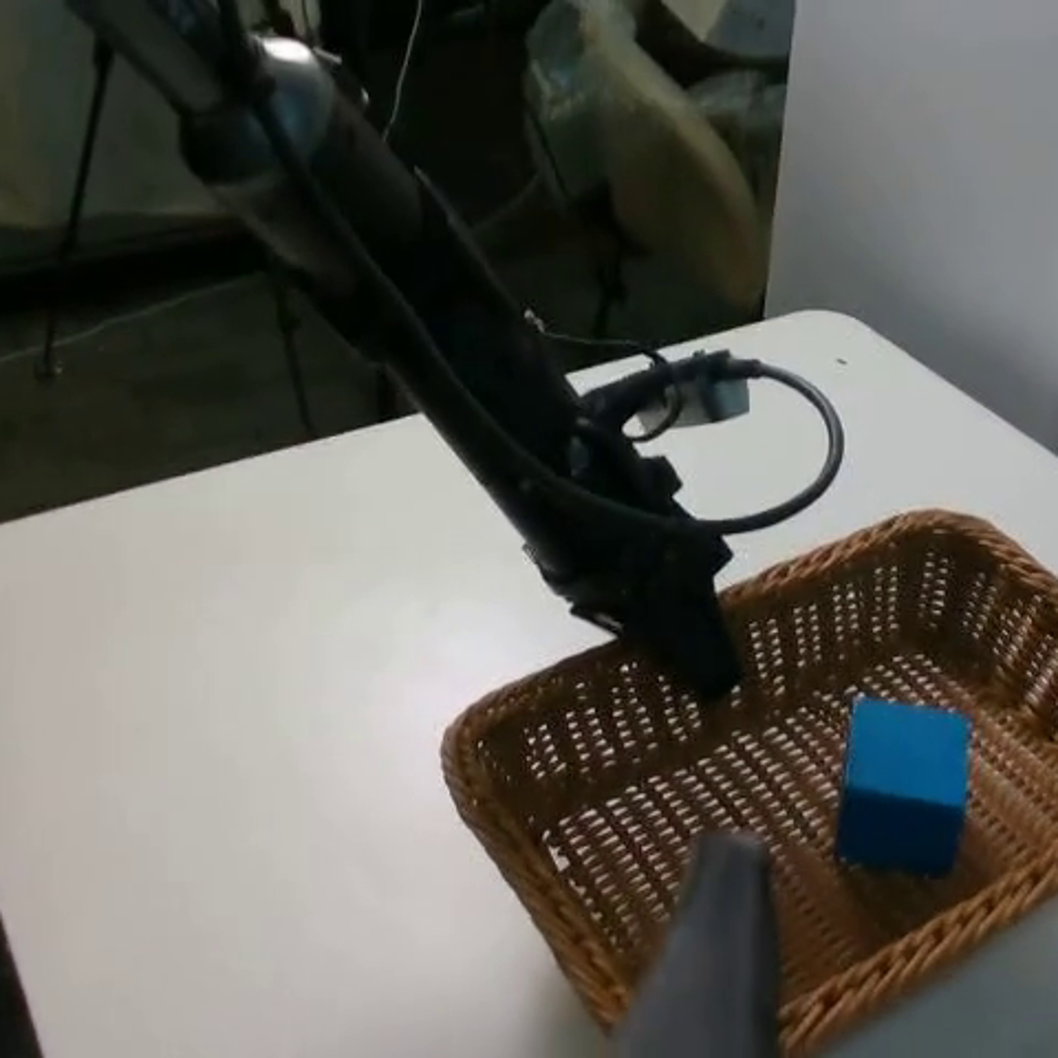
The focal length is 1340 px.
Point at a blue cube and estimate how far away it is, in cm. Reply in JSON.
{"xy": [909, 750], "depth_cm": 61.9}
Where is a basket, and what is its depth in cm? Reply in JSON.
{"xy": [589, 770], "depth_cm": 64.8}
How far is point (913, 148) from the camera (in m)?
1.046
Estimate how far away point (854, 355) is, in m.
1.049
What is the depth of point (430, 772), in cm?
68.3
